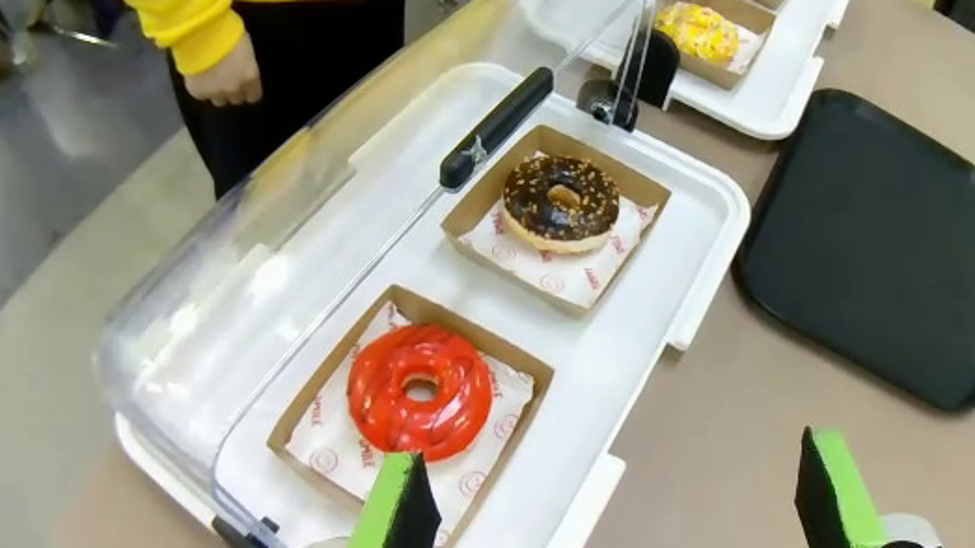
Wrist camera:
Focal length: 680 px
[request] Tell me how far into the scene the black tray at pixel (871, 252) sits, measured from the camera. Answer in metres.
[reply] 0.586 metres
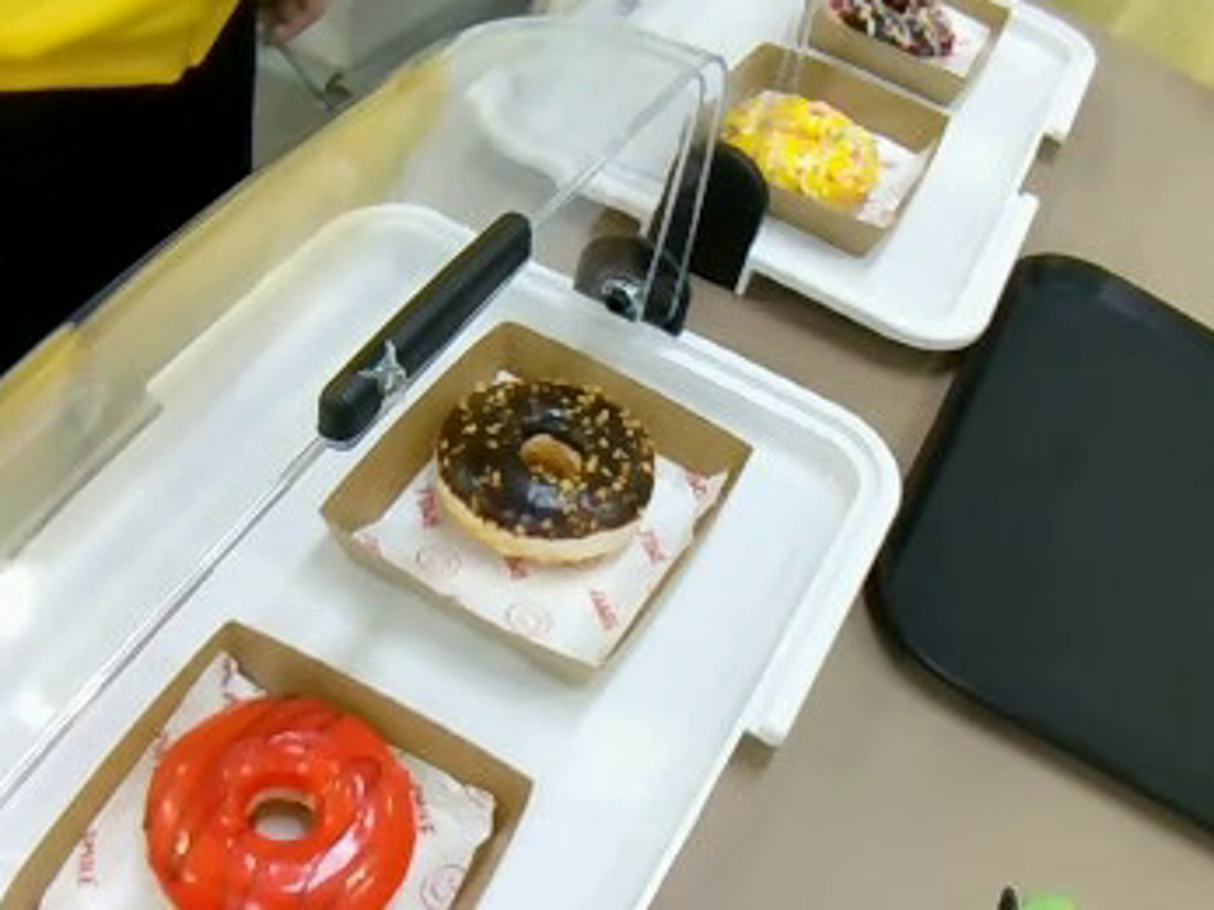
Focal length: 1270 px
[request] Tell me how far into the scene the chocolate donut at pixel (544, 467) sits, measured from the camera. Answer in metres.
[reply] 0.524 metres
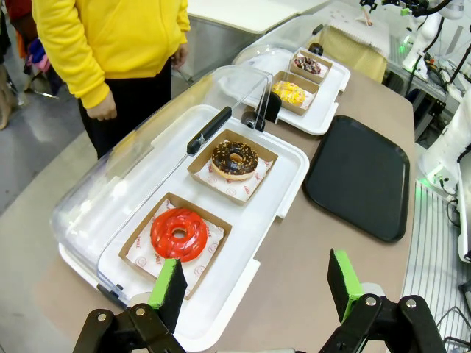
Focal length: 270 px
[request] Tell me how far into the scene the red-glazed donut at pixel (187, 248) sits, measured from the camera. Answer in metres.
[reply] 0.393 metres
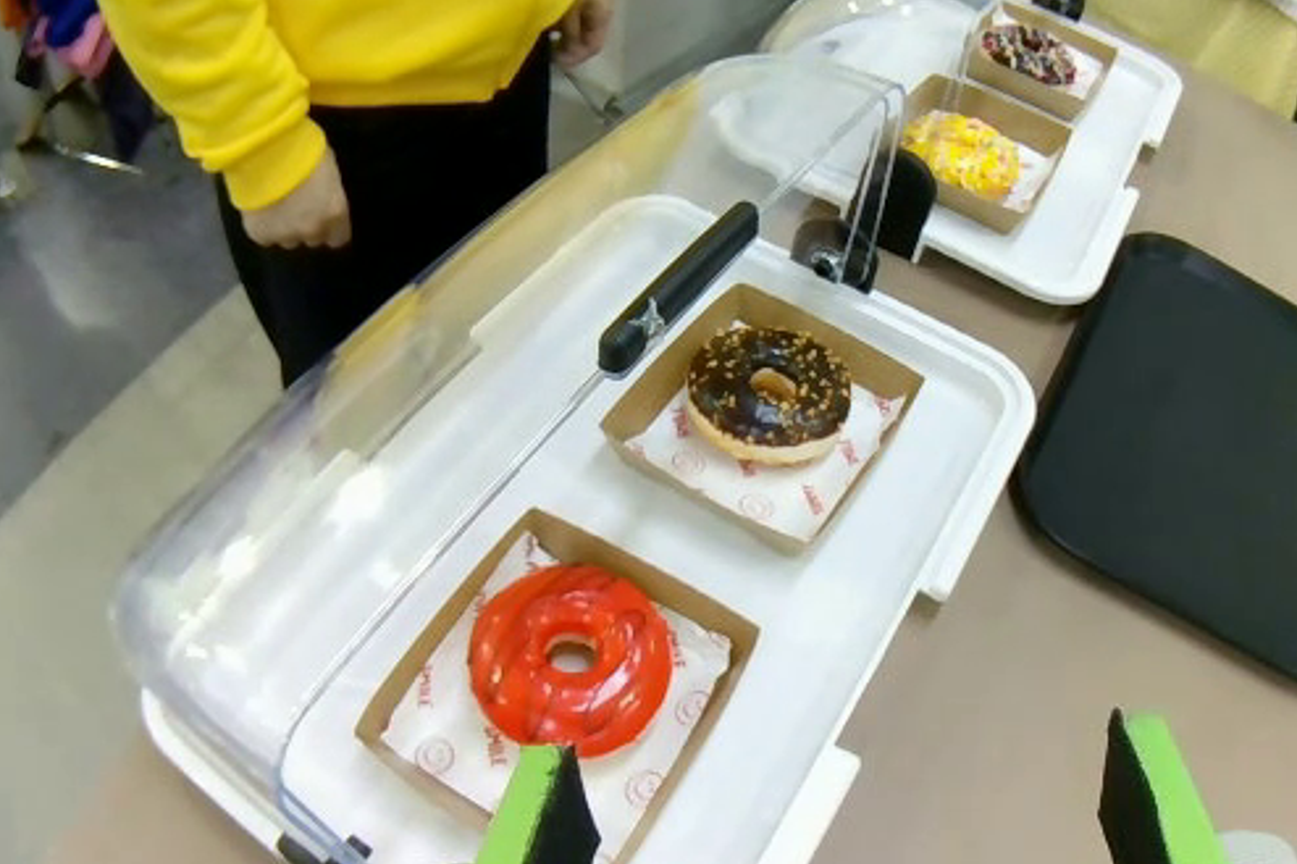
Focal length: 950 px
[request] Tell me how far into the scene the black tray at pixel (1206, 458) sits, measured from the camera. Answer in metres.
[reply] 0.590 metres
